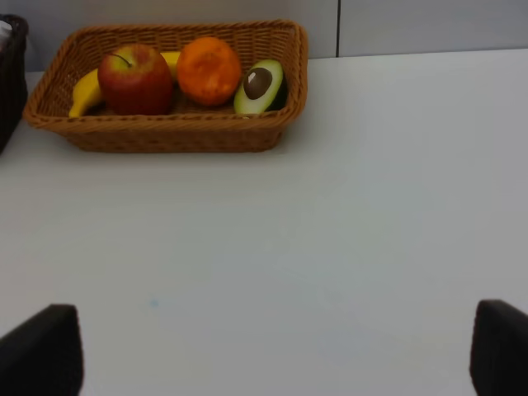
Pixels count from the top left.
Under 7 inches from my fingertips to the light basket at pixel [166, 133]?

No.

